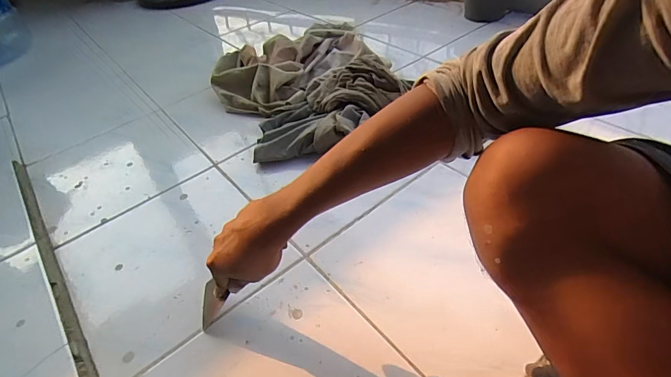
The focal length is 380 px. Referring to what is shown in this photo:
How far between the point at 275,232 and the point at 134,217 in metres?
0.418

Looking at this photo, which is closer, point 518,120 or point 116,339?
point 518,120

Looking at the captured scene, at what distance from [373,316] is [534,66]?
0.339m

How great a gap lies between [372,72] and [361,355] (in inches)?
21.74

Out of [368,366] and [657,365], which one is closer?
[657,365]

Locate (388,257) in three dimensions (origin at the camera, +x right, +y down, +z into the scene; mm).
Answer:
(77, 100, 548)

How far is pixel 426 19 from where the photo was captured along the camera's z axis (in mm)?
1284

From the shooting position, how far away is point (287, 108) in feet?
2.586

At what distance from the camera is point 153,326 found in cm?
50.5

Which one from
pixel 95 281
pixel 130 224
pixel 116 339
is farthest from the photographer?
pixel 130 224

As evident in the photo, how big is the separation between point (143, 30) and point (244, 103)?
29.55 inches

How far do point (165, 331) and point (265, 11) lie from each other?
158.8 cm

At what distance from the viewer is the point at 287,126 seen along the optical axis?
73.1 centimetres

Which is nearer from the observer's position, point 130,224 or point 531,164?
point 531,164

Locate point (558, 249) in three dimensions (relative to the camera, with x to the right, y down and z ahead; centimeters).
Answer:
(16.3, 4.5, 27.7)

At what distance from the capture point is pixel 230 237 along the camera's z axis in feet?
1.280

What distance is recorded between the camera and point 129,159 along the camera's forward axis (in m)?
0.780

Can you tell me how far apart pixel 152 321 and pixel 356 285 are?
280 mm

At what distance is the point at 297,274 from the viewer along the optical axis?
54.1cm

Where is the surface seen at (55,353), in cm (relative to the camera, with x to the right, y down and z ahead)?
(-33.8, 19.9, 45.8)

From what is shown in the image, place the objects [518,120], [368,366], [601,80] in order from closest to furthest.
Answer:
[601,80] < [518,120] < [368,366]

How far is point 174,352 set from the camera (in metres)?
0.474

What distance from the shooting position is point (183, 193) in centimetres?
69.6
